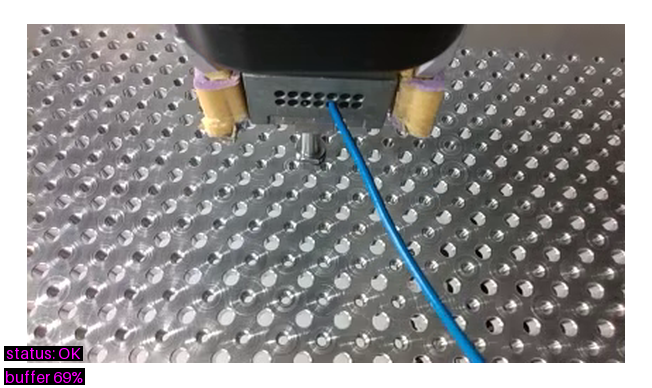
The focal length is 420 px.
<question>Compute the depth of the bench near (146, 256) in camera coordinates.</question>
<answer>23.0 centimetres.</answer>
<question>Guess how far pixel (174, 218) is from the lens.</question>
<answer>24.0 centimetres.</answer>
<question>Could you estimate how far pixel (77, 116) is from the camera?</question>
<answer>26.8 centimetres.</answer>
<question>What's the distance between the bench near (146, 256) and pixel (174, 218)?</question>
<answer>2.5 centimetres.</answer>
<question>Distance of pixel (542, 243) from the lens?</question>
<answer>24.4 centimetres.</answer>
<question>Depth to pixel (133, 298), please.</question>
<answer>22.0 centimetres.</answer>
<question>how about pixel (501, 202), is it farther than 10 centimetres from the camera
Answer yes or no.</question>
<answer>Yes.</answer>
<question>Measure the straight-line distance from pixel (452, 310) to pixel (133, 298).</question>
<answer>16.6 centimetres.</answer>
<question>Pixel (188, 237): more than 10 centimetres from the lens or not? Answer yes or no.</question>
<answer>Yes.</answer>
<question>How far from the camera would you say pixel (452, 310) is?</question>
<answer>22.5 centimetres.</answer>
